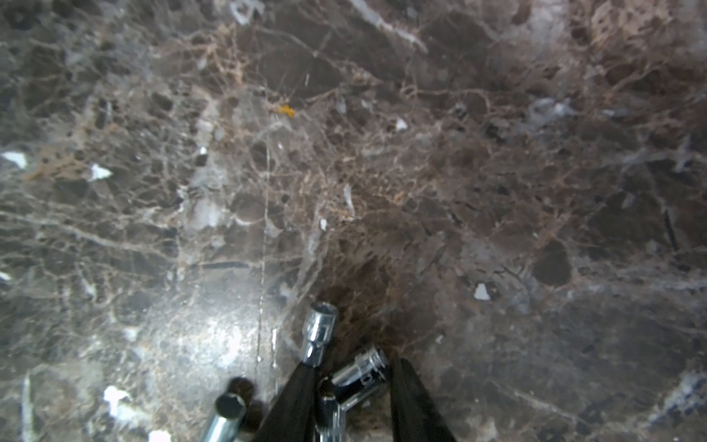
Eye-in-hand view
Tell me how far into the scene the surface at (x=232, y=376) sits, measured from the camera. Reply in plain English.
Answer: 9.8 centimeters or so.
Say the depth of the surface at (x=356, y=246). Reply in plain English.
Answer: Somewhere near 9.6 centimeters.
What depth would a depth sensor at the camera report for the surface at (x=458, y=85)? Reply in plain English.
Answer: Roughly 9.2 centimeters.
